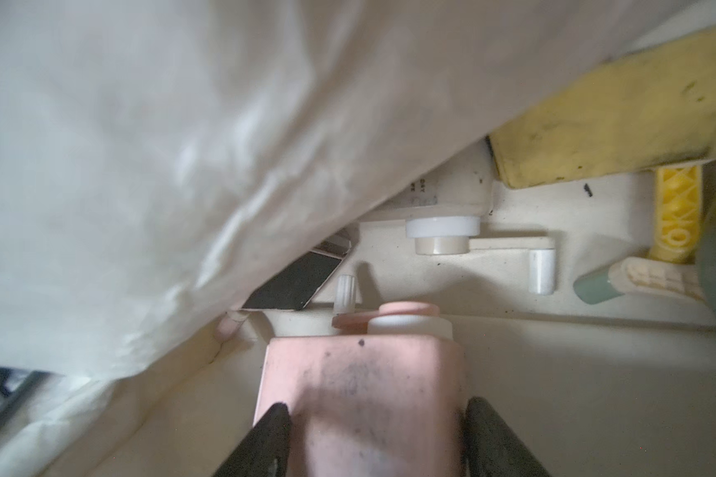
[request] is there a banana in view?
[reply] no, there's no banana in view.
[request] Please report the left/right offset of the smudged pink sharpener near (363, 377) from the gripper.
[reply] 0.5 cm to the right
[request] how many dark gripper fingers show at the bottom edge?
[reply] there are two.
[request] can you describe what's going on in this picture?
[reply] a gripper with dark fingers is at a smudged pink boxy item with a little crank on it, in what looks like a pale container. a big sheet of wrinkled white material covers the upper left. around it there are a white crank piece, a grimy yellow block and a few other small plastic parts.
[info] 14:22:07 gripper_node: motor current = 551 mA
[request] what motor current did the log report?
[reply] it reported 551 mA.
